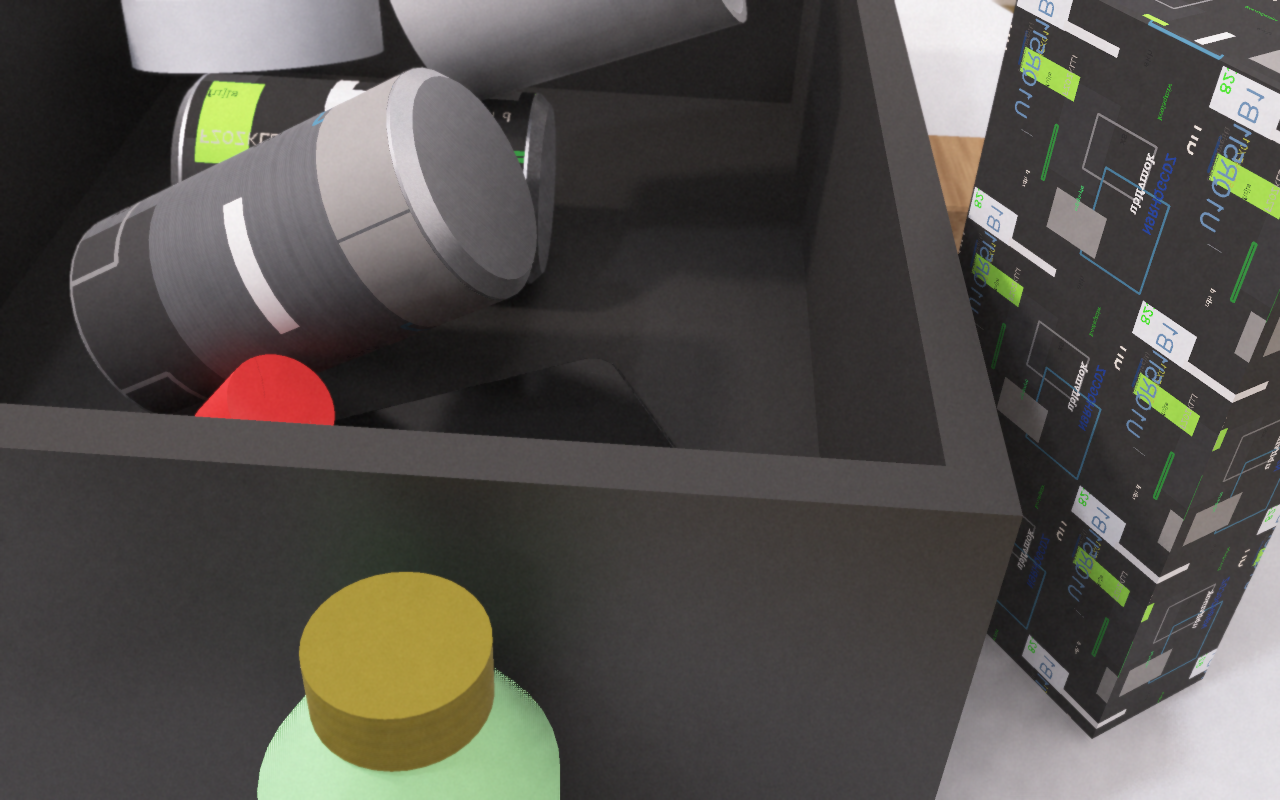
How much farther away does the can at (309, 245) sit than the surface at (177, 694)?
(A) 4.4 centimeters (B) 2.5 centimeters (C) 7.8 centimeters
C
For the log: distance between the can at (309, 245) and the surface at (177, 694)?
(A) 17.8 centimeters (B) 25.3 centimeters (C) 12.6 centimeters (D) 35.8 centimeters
C
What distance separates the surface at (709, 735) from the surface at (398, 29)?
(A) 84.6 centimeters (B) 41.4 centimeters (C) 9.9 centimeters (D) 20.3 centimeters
B
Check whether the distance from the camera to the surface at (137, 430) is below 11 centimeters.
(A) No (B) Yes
A
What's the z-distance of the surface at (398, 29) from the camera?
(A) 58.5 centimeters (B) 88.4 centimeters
A
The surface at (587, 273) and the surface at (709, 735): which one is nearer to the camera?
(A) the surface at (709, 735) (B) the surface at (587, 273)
A
